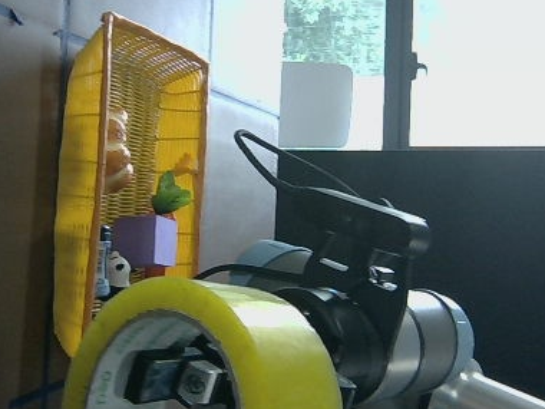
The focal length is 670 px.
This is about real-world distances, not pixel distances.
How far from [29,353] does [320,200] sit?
1.323ft

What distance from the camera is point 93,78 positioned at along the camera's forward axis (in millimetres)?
714

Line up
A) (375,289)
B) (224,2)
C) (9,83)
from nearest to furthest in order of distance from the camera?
(375,289) < (9,83) < (224,2)

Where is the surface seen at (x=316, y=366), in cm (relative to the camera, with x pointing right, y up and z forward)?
(2.2, -8.4, 35.4)

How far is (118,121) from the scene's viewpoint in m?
0.77

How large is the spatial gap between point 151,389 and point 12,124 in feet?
1.31

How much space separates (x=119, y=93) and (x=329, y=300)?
51.4 centimetres

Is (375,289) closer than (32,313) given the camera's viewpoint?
Yes

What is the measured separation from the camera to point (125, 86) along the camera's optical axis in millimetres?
855

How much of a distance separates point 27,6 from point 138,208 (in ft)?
1.07

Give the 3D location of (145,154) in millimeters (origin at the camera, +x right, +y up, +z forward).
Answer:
(-177, 70, 916)

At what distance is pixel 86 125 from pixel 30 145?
0.06m

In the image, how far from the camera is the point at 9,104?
655mm

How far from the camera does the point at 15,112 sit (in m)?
0.66

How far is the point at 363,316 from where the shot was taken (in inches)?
17.86

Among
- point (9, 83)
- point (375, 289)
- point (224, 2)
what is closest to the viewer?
point (375, 289)

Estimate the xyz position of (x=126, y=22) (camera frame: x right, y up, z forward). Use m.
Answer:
(-0.163, 0.205, 0.733)

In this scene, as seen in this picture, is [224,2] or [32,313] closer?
[32,313]

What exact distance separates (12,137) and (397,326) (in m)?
0.43

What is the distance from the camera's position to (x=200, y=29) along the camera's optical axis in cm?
109.1

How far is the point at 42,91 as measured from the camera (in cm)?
70.3

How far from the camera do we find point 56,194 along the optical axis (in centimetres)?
73.3
